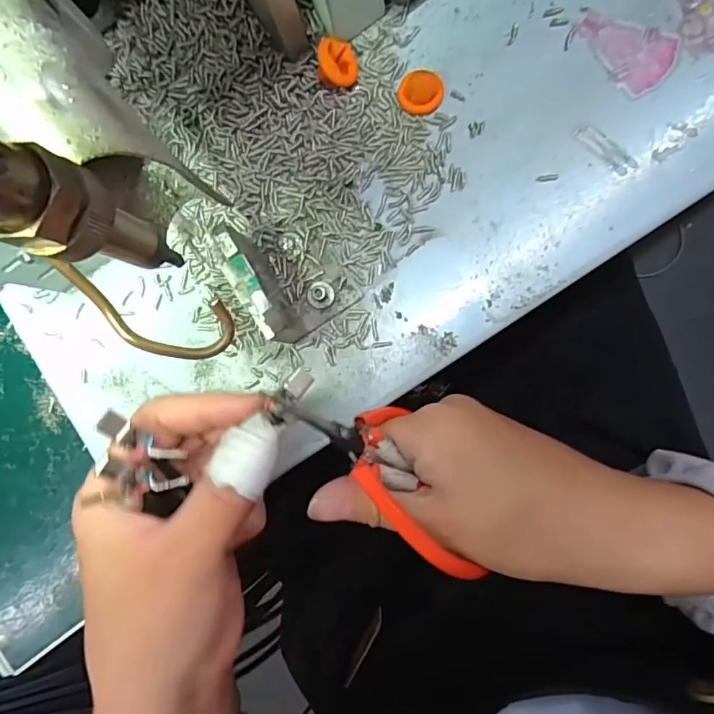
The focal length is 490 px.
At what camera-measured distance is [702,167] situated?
0.674 ft

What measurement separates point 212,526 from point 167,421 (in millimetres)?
41

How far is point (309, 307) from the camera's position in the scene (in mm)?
226

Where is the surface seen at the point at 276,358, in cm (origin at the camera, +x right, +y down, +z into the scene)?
(-3.8, 0.1, 23.0)

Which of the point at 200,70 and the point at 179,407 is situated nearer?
the point at 179,407

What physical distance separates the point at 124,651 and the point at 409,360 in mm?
152

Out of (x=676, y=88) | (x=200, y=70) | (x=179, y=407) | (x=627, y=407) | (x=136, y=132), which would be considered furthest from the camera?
(x=627, y=407)

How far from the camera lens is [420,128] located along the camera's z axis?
222 millimetres

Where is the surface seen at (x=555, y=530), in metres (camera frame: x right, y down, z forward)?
(0.069, 0.060, 0.169)

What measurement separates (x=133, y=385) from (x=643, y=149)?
0.839 ft

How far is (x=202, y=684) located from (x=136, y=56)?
0.905 ft

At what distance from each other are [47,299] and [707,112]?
1.033ft

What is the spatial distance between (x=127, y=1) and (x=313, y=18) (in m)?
0.10

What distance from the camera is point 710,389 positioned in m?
1.02

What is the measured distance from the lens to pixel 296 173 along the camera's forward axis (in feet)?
0.75

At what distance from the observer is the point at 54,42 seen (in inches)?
4.44

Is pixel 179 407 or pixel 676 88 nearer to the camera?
pixel 179 407

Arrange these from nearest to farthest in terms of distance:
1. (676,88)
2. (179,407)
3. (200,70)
(179,407), (676,88), (200,70)

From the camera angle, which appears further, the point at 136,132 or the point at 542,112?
the point at 542,112

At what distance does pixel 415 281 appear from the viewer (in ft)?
0.73

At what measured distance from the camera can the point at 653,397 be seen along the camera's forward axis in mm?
424

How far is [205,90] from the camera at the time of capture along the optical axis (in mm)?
233

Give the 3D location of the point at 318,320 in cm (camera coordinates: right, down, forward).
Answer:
(-1.8, -1.7, 22.6)
